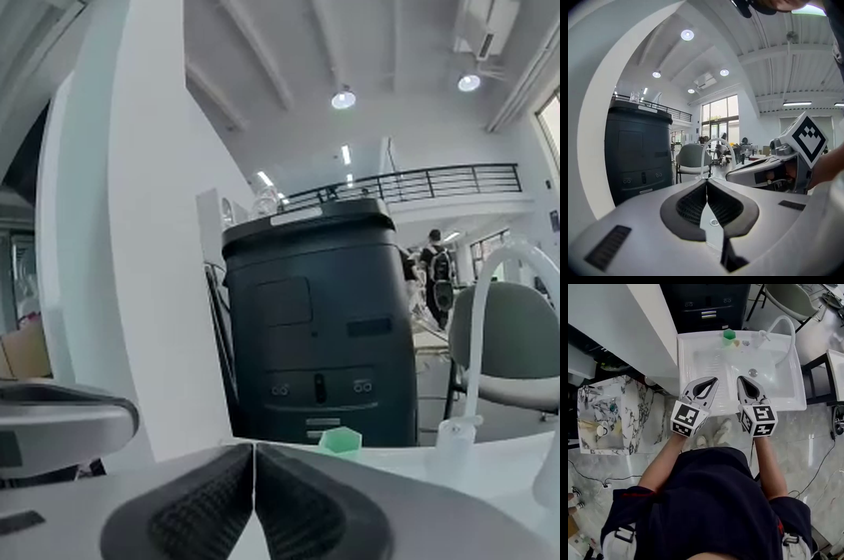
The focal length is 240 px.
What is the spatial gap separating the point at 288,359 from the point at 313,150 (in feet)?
20.999

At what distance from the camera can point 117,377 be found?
0.989 ft

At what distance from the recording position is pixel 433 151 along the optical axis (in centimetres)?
510.6

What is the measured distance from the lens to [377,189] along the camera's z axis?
570.2 cm

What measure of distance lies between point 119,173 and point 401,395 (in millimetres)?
820

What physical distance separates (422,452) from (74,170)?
834 mm

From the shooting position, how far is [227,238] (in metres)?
0.654

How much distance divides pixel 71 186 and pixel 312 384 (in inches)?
28.74

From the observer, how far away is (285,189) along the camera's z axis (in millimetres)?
6347

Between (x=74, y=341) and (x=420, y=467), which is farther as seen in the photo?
(x=74, y=341)

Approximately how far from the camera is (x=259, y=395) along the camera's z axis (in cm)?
64.8

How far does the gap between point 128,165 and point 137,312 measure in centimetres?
25.6

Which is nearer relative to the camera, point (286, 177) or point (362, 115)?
point (362, 115)

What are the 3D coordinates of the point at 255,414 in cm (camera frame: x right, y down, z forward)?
(-7.0, 40.9, 64.5)

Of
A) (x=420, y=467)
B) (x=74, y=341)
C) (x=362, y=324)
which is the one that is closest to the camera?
(x=420, y=467)

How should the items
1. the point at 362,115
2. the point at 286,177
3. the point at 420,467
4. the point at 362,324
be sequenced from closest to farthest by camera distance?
the point at 420,467 → the point at 362,324 → the point at 362,115 → the point at 286,177

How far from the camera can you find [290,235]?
2.128 ft

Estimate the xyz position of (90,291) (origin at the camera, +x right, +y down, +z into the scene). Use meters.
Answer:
(-0.310, 0.008, 0.322)

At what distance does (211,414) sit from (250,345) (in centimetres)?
25.1

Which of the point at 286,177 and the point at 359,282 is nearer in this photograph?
the point at 359,282

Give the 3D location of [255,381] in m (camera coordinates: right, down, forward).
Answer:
(-0.070, 0.300, 0.656)

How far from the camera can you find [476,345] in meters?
0.262

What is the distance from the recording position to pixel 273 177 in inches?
245.42
